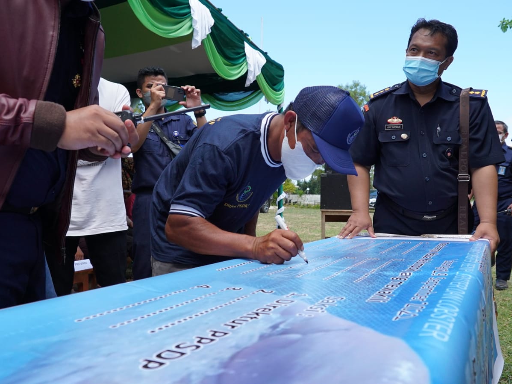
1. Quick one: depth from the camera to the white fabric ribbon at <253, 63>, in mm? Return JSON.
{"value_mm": 4538}
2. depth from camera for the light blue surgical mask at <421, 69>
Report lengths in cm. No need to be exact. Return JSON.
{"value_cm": 197}
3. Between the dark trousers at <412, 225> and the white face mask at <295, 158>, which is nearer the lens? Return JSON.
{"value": "white face mask"}
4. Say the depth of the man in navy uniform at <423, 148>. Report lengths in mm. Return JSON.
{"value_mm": 1940}
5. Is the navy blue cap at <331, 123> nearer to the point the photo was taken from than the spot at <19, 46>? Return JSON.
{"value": false}
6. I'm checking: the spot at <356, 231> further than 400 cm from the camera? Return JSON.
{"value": false}
